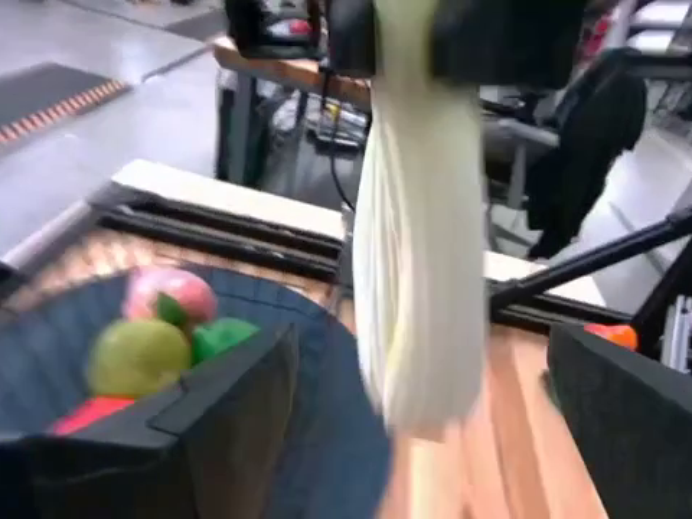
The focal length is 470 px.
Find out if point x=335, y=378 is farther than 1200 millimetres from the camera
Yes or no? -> no
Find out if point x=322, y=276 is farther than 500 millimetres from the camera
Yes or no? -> yes
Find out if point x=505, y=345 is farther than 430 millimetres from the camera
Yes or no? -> yes
